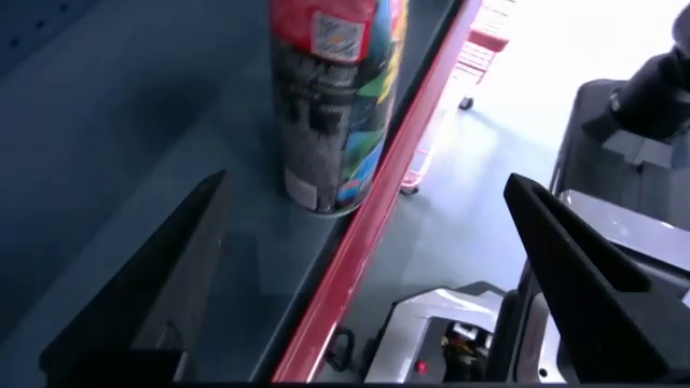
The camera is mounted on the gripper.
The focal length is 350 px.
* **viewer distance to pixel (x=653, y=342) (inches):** 2.8
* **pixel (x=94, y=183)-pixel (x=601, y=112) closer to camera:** pixel (x=94, y=183)
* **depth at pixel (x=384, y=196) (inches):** 11.1
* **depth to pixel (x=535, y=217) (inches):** 4.4
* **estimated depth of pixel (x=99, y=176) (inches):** 9.7
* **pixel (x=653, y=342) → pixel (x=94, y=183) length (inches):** 11.7
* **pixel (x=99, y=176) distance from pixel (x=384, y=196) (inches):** 8.2
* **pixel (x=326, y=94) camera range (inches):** 5.5
